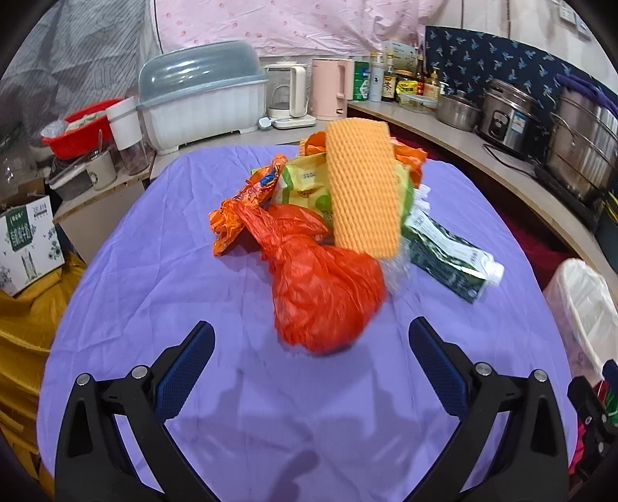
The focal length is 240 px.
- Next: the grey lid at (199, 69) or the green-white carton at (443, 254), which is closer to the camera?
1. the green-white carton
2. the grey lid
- 1
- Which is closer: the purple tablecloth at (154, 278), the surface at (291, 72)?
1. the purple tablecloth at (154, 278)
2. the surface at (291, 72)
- 1
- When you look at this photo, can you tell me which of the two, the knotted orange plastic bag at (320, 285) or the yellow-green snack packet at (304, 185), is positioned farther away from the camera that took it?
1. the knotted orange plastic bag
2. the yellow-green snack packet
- 2
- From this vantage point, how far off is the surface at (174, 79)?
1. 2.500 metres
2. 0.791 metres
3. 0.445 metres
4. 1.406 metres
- 3
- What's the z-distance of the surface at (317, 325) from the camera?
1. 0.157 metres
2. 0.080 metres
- 1
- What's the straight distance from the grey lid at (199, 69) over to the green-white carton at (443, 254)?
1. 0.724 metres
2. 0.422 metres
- 1
